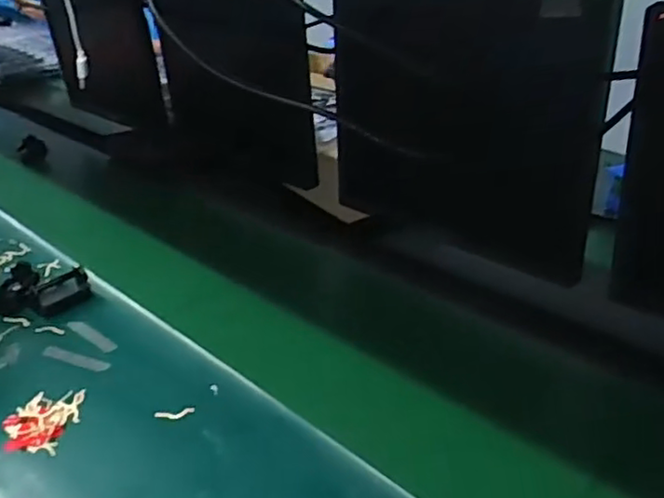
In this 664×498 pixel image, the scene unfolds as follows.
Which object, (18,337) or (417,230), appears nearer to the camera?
(18,337)

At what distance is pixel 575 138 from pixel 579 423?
0.379 meters

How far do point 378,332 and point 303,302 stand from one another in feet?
0.529

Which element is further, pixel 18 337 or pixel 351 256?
pixel 351 256

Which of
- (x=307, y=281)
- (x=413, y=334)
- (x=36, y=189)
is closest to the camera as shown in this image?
(x=413, y=334)

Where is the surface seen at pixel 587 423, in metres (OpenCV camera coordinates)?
(0.329, 0.224, 0.843)

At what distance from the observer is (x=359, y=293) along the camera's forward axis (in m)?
1.059

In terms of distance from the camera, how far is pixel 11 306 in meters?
0.815

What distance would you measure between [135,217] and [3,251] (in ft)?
1.496

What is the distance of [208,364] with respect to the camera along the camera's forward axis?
0.699 metres

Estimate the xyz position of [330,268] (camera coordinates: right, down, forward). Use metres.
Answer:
(-0.003, 0.033, 1.081)

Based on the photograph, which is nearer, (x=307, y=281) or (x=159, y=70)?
(x=307, y=281)

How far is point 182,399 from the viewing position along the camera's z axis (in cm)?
65.7

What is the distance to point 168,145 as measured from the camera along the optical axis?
1.338 meters

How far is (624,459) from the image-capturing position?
31.63 inches

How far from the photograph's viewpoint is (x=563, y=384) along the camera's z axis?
861 mm

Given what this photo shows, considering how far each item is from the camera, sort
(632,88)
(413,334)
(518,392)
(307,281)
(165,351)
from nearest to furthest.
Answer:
(632,88), (165,351), (518,392), (413,334), (307,281)

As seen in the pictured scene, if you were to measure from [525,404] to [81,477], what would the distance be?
601 mm

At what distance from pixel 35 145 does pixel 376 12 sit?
901 mm

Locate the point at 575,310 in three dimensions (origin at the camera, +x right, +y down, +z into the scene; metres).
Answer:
(0.299, 0.076, 0.802)

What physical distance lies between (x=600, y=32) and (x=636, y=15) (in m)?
0.037

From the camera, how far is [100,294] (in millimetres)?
814

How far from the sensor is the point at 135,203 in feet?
4.633
